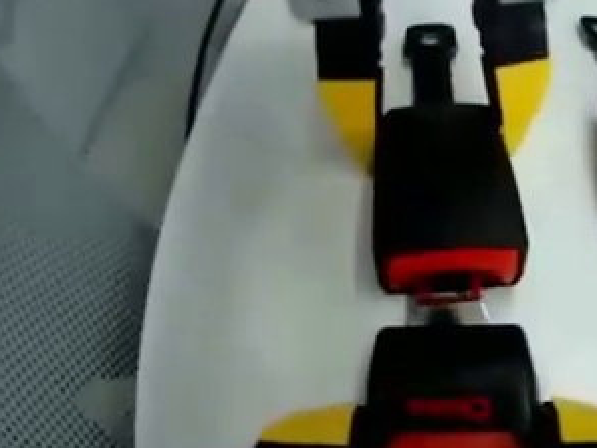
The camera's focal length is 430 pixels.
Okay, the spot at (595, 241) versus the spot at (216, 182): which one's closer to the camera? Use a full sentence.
Of the spot at (595, 241) and the spot at (216, 182), the camera is closer to the spot at (595, 241).
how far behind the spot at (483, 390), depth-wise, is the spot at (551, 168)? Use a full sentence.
The range offset of the spot at (551, 168) beyond the spot at (483, 390) is 5.5 centimetres.
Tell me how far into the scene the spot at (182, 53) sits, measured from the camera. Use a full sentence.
The depth at the spot at (182, 53) is 25.6 centimetres.
